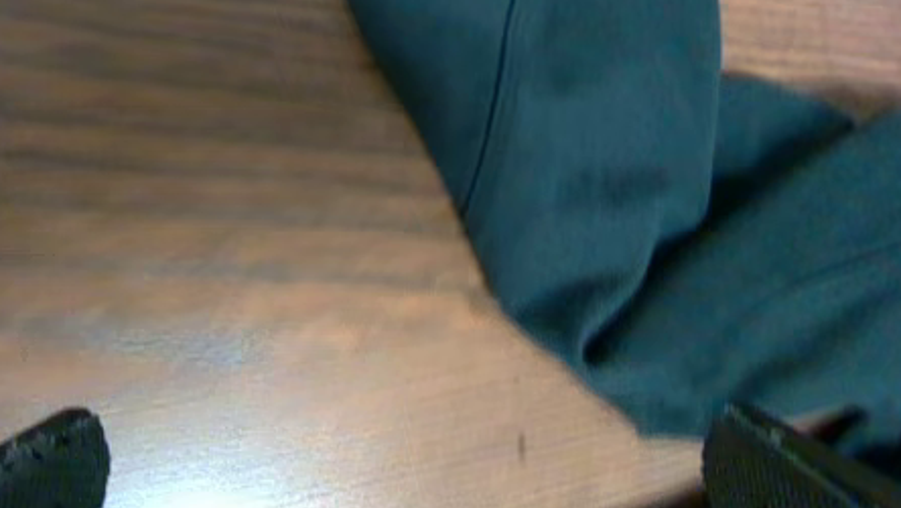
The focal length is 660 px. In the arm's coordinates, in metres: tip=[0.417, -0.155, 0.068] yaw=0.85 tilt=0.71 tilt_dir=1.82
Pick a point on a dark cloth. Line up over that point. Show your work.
Dark cloth: pixel (743, 246)
Spot straight below the gripper: (267, 373)
Error right in the image: about 0.162 m
Error up in the image: about 0.036 m
Image right, in the arm's axes = (cos(yaw), sin(yaw)) = (cos(0.85), sin(0.85)) = (0.660, 0.751)
Image up, in the arm's axes = (-sin(yaw), cos(yaw)) = (-0.751, 0.660)
Move = error right * image right + error up * image up = 0.162 * (0.660, 0.751) + 0.036 * (-0.751, 0.660) = (0.080, 0.145) m
New position = tip + move = (0.417, -0.155) + (0.080, 0.145) = (0.497, -0.010) m
Distance to move = sqrt(0.080^2 + 0.145^2) = 0.166 m
Lined up before the move (within 0.02 m)? 0.166 >= 0.02, so no
